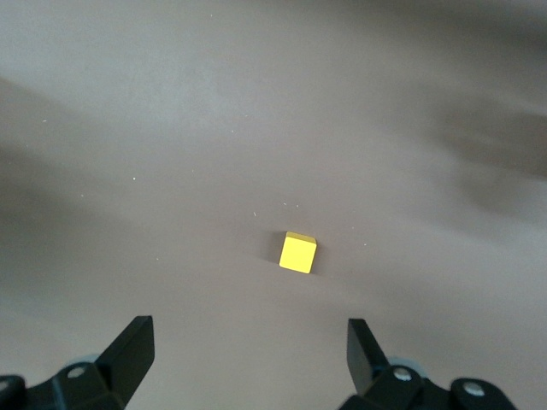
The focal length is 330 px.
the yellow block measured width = 0.050 m
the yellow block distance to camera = 0.524 m
